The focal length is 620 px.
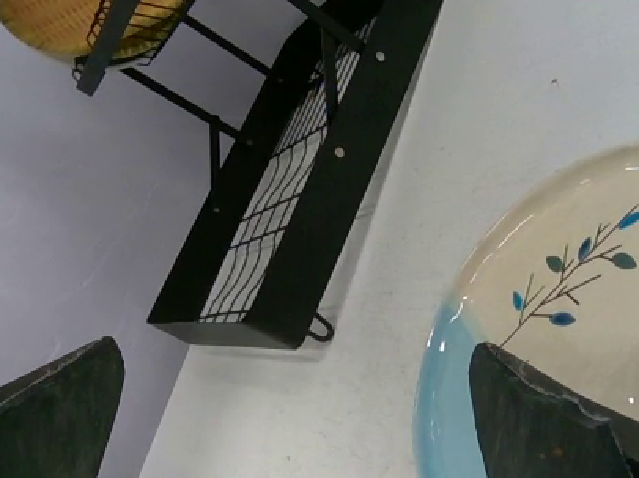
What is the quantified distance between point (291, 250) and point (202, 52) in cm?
49.1

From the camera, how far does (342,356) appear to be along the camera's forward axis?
0.444 meters

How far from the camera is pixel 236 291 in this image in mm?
643

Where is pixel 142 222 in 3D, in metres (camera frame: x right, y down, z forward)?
(-0.227, -0.020, 0.793)

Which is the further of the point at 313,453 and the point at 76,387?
the point at 313,453

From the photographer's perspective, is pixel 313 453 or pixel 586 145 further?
pixel 313 453

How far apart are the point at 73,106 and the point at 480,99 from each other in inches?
20.94

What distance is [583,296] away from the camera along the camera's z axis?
27.6 cm

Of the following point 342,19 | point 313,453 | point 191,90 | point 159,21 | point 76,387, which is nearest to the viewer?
point 76,387

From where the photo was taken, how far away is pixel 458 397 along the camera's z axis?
1.028 feet

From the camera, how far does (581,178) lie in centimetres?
30.7

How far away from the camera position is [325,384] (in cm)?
44.8

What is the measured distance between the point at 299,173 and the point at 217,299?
16.7 centimetres

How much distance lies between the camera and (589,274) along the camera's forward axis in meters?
0.279

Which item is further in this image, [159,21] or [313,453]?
[159,21]

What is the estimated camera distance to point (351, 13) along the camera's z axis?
2.325 ft

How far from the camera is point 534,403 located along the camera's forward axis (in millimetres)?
105

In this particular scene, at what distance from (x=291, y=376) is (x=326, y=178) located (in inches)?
6.36

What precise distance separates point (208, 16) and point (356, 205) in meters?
0.413

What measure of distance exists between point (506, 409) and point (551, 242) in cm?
20.5

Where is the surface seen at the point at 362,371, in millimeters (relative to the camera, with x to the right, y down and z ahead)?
(29, 90, 413)

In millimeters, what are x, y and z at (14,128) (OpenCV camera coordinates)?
(-359, -130, 734)

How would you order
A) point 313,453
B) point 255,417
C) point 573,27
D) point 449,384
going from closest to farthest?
point 449,384 < point 573,27 < point 313,453 < point 255,417
